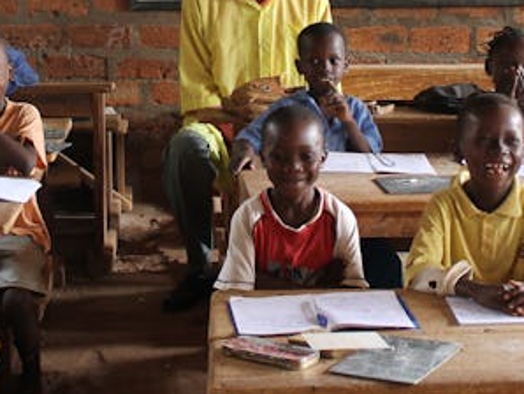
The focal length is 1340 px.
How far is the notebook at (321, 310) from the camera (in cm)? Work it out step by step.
Endpoints: (230, 316), (407, 309)
True span ≈ 31.4 cm
Span in the image = √((407 − 230)² + (316 − 309)²) = 177 px
Distance from the camera = focal length × true span ÷ span in the image = 1340 × 31.4 ÷ 177 = 237.7 cm
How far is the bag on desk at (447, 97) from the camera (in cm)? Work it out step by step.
Endpoints: (414, 96), (482, 91)
True span ≈ 22.3 cm
Span in the image = √((482 − 414)² + (96 − 91)²) = 68 px
Distance from the camera = focal length × true span ÷ span in the image = 1340 × 22.3 ÷ 68 = 439.4 cm
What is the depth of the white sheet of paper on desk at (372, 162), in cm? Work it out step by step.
Endpoints: (323, 163), (432, 164)
True span ≈ 30.1 cm
Span in the image = √((432 − 323)² + (164 − 163)²) = 109 px
Distance from the camera = focal length × true span ÷ span in the image = 1340 × 30.1 ÷ 109 = 370.0 cm
